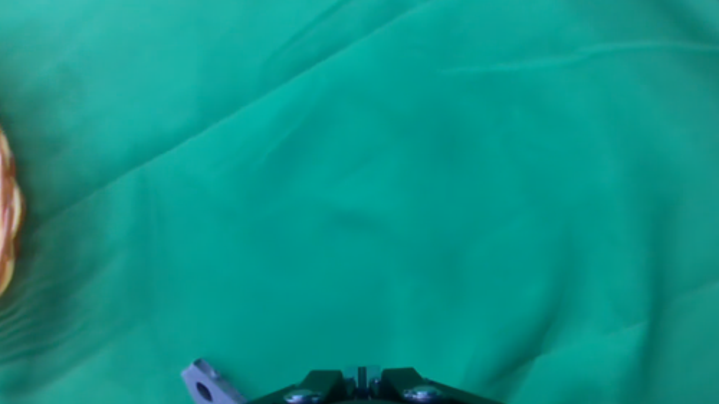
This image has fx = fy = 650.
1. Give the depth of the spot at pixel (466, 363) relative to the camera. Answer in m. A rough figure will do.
approximately 0.32 m
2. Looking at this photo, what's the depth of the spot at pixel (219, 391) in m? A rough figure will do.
approximately 0.33 m
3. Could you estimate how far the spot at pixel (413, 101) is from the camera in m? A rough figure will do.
approximately 0.32 m
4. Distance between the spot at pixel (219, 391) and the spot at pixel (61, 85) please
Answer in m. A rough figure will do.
approximately 0.18 m
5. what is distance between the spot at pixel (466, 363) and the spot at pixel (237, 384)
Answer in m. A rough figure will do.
approximately 0.12 m
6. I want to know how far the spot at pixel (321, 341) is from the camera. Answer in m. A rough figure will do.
approximately 0.33 m
